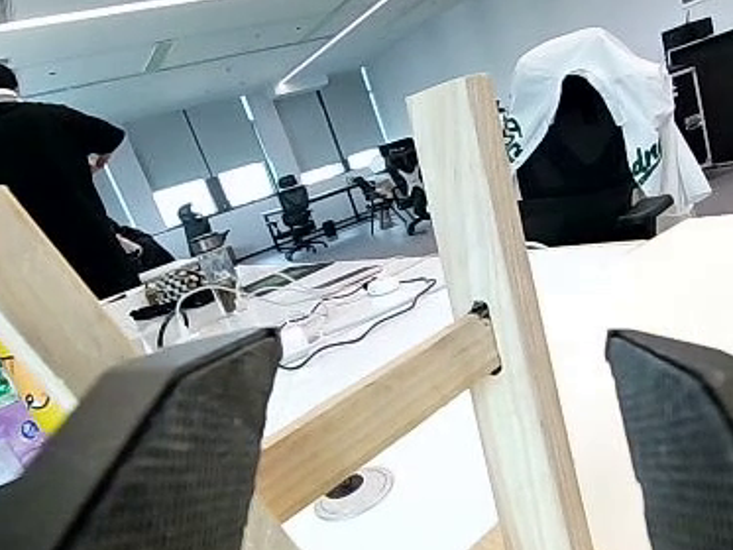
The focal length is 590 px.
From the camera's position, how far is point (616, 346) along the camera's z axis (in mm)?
90

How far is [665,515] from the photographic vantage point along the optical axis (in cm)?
7.5

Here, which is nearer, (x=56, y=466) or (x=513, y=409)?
(x=56, y=466)

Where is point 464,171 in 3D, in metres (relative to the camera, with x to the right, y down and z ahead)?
(0.038, -0.040, 0.230)

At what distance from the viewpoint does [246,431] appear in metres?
0.088

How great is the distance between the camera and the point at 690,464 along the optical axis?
67mm

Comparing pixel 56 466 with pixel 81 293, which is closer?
pixel 56 466

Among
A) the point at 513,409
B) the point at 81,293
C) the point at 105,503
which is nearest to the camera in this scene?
the point at 105,503

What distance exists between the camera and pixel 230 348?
0.282ft

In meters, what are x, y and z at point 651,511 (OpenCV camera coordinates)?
(0.041, 0.034, 0.080)

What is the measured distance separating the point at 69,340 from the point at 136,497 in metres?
0.095

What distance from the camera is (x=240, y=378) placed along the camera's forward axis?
0.282ft

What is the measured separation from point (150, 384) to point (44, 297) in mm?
86

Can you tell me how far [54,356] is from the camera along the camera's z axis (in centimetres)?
14.4

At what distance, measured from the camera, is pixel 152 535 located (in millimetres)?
65

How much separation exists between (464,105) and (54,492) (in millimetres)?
197

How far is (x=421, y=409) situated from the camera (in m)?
0.211

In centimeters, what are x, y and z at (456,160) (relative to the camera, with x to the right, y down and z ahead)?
(3.5, -4.5, 23.1)

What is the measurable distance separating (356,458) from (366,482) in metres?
0.250

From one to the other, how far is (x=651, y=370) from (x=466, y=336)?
0.490 ft

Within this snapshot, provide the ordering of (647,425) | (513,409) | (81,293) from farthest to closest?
(513,409) → (81,293) → (647,425)

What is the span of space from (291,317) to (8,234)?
3.142ft

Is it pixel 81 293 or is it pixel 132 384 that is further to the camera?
pixel 81 293
